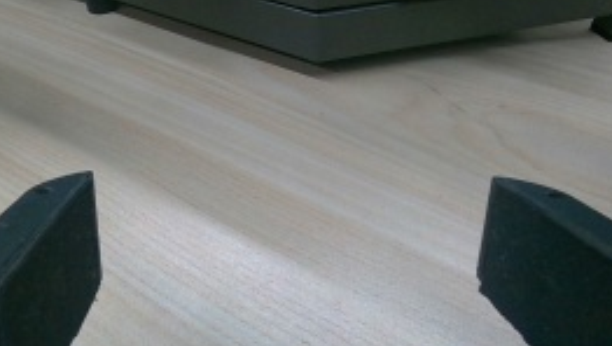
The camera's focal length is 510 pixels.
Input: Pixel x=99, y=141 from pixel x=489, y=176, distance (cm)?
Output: ~11.2 cm
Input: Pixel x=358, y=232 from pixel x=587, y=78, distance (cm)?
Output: ~10.3 cm
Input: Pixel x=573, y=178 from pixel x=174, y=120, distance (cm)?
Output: ~11.3 cm
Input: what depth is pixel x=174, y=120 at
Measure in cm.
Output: ~15.6 cm
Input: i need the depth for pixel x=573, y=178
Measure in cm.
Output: ~14.3 cm
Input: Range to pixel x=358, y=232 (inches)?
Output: ~5.0 in
